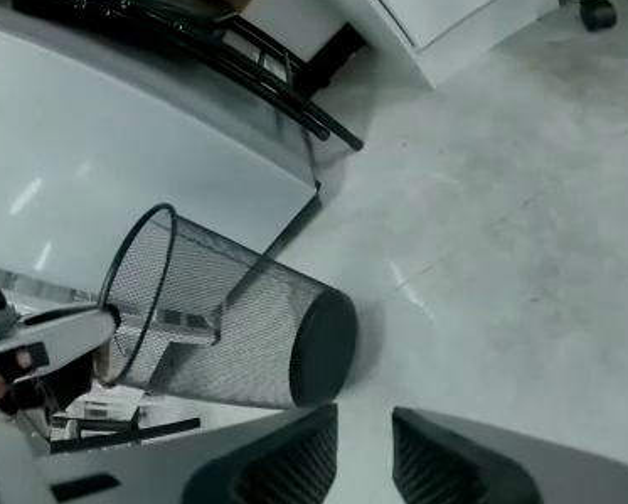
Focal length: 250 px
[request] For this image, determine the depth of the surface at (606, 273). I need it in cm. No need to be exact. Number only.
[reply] 14
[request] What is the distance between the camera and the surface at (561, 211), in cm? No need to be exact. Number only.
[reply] 20
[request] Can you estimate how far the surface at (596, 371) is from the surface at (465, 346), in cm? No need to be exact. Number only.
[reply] 14
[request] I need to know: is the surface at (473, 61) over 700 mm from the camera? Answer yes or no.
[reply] no
